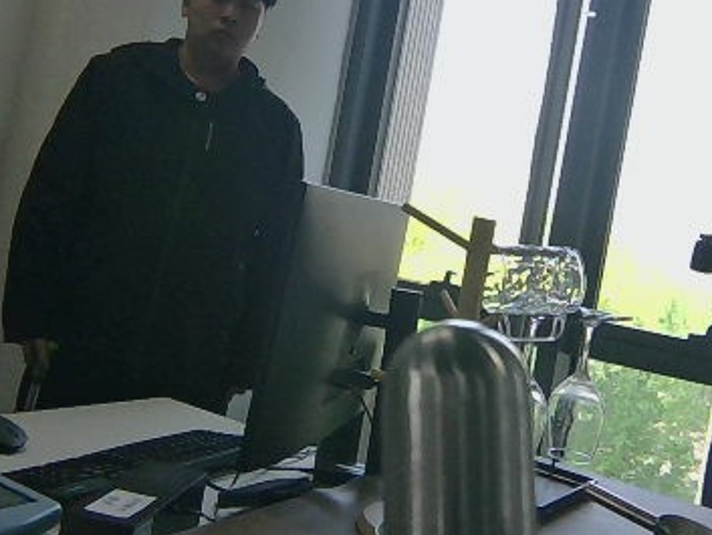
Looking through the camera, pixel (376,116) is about 3.3 m away.
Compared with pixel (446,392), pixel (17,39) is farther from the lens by 2.3 m.
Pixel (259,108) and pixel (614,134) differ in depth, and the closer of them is pixel (259,108).
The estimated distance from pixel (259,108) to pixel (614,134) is 1.4 m.
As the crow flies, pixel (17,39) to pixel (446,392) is 2.6 m.
